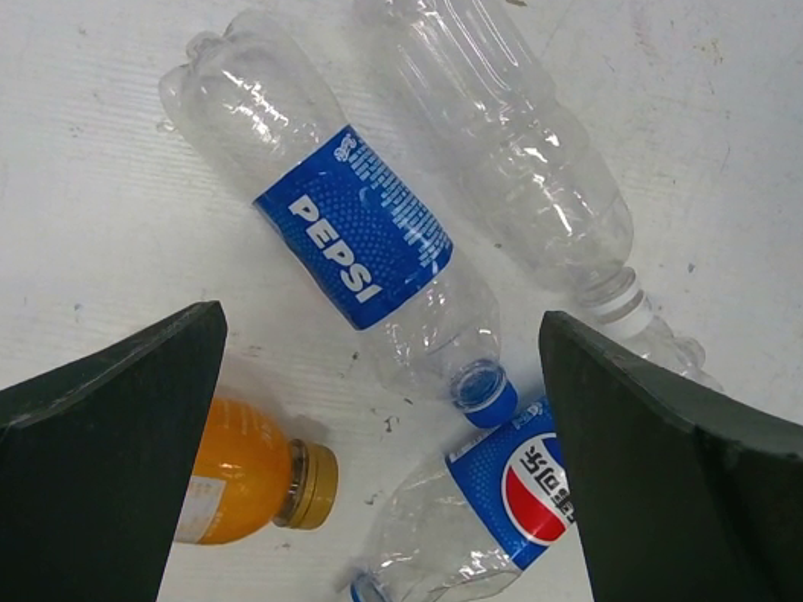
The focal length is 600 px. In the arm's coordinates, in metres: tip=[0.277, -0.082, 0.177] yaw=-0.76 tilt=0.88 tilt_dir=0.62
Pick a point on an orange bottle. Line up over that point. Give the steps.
Orange bottle: pixel (255, 477)
Spot straight below the gripper: (330, 283)
Gap right in the image ≈ -0.033 m
Gap up in the image ≈ -0.084 m
Image right, in the arm's axes = (cos(yaw), sin(yaw)) = (cos(-0.76), sin(-0.76)) = (0.725, -0.689)
Image up, in the arm's axes = (-sin(yaw), cos(yaw)) = (0.689, 0.725)
Move = gap right · image right + gap up · image up = -0.033 · (0.725, -0.689) + (-0.084) · (0.689, 0.725) = (-0.082, -0.038) m
Target = tip + move = (0.277, -0.082) + (-0.082, -0.038) = (0.195, -0.120) m
Distance to move = √((-0.082)² + (-0.038)²) = 0.090 m
Lined up to begin with (within 0.02 m)? 0.090 ≥ 0.02, so no
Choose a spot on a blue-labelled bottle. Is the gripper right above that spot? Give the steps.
Blue-labelled bottle: pixel (252, 104)
Spot straight below the gripper: (330, 283)
Gap right in the image ≈ -0.034 m
Gap up in the image ≈ 0.074 m
Image right, in the arm's axes = (cos(yaw), sin(yaw)) = (cos(-0.76), sin(-0.76)) = (0.725, -0.689)
Image up, in the arm's axes = (-sin(yaw), cos(yaw)) = (0.689, 0.725)
Move = gap right · image right + gap up · image up = -0.034 · (0.725, -0.689) + 0.074 · (0.689, 0.725) = (0.026, 0.077) m
Target = tip + move = (0.277, -0.082) + (0.026, 0.077) = (0.303, -0.005) m
Distance to move = √(0.026² + 0.077²) = 0.081 m
Lined up (within 0.02 m)? 0.081 ≥ 0.02, so no
